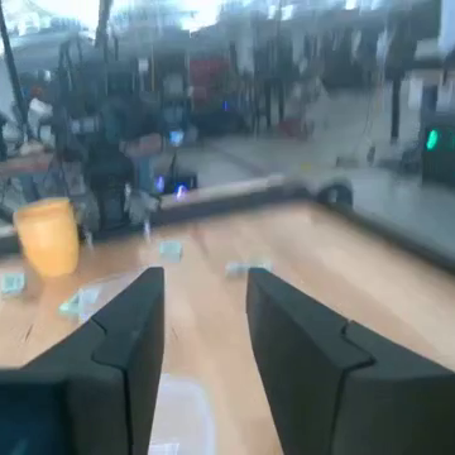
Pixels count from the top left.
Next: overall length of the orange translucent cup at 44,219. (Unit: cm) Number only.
11.4

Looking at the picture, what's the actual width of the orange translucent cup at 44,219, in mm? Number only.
81

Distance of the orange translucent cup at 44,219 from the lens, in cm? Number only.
57.6

